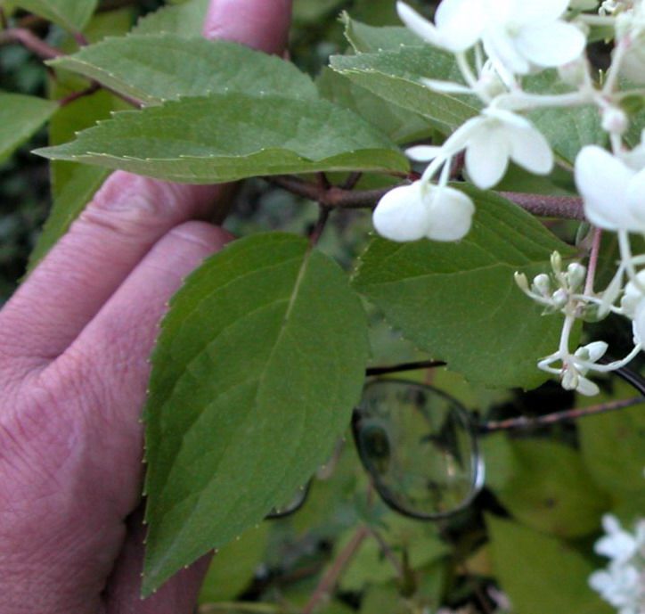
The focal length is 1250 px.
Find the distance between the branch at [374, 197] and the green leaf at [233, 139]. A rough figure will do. 2 inches
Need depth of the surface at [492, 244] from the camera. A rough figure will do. 13 inches
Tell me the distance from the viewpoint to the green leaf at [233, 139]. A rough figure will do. 13 inches
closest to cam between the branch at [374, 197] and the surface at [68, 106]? the branch at [374, 197]
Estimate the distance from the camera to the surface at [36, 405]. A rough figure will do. 15 inches
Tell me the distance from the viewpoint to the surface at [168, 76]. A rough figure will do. 15 inches
